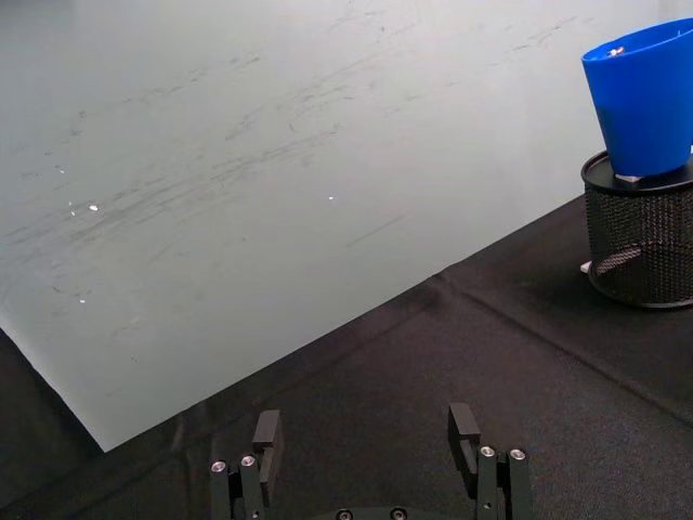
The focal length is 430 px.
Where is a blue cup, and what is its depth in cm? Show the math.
Pixel: (639, 98)
Opposite edges: (634, 31), (674, 170)
Size in pixels = √((674 − 634)² + (170 − 31)²) = 145 px
Physical size ≈ 9.4 cm
Distance = focal length × physical size ÷ size in pixels = 430 × 9.4 ÷ 145 = 27.9 cm
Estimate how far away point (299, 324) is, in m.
0.76
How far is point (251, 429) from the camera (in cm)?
35.8
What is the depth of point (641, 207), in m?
0.28
